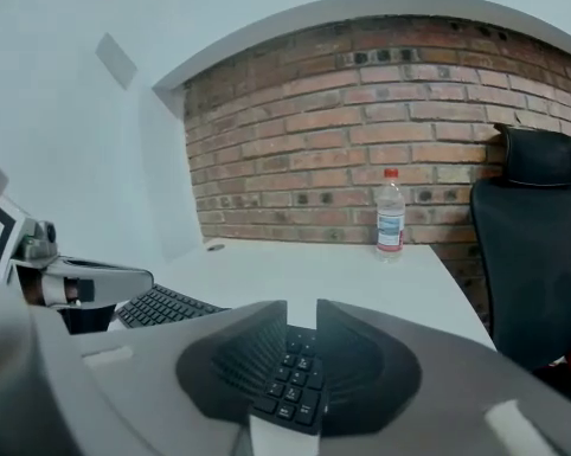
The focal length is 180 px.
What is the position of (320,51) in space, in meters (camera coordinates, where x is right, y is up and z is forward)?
(0.092, 0.527, 0.389)

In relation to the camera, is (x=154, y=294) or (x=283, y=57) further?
(x=283, y=57)

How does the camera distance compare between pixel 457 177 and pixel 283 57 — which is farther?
pixel 283 57

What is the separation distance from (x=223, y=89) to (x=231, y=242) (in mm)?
588

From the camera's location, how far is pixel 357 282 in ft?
1.164

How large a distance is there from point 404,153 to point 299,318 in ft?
1.567

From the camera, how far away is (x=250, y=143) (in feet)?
1.894

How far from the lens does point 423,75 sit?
304mm

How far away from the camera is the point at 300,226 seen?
592 millimetres

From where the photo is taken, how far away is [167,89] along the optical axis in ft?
1.843

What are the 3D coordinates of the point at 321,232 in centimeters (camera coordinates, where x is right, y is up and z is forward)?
(11.6, -1.6, 56.7)

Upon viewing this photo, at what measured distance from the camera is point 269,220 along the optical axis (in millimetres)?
634

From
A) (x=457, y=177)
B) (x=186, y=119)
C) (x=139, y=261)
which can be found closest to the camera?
(x=457, y=177)

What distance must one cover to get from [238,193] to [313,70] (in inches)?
19.07

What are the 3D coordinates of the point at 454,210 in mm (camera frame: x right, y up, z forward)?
(474, 45, 379)

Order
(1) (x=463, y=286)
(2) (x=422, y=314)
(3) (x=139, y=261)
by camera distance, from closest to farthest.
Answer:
(2) (x=422, y=314)
(1) (x=463, y=286)
(3) (x=139, y=261)

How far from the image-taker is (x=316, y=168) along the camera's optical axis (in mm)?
513

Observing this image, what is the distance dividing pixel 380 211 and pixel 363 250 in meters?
0.150

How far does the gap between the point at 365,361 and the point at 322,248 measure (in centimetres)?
48.4

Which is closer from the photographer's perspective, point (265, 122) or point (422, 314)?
point (422, 314)

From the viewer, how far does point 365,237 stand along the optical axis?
0.512 meters

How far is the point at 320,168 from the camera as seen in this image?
0.508m

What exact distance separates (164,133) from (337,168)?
0.693m
